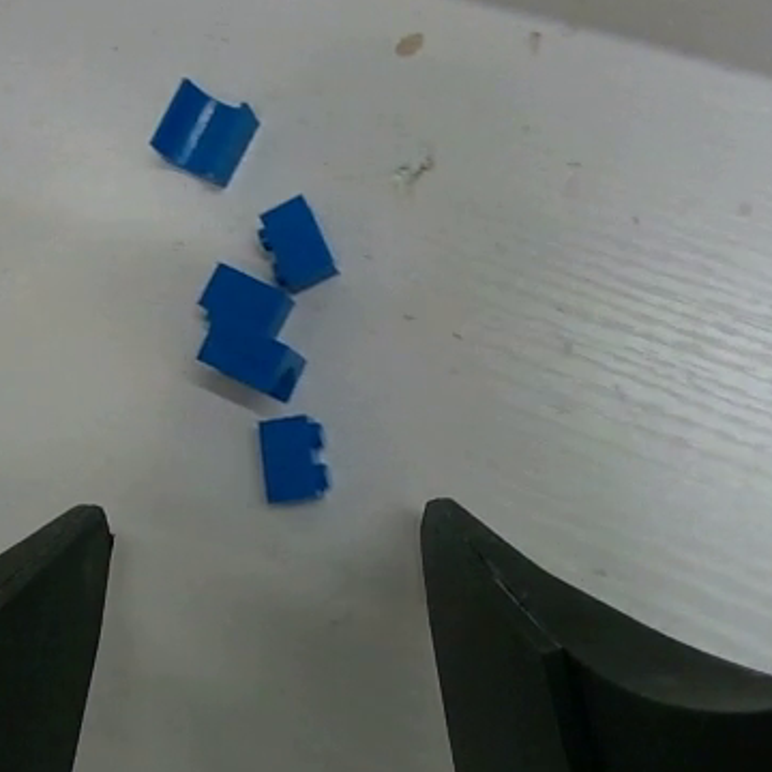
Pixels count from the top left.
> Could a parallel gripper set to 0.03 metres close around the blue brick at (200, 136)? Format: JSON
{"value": true}
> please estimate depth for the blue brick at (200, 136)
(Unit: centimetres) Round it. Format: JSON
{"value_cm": 17}
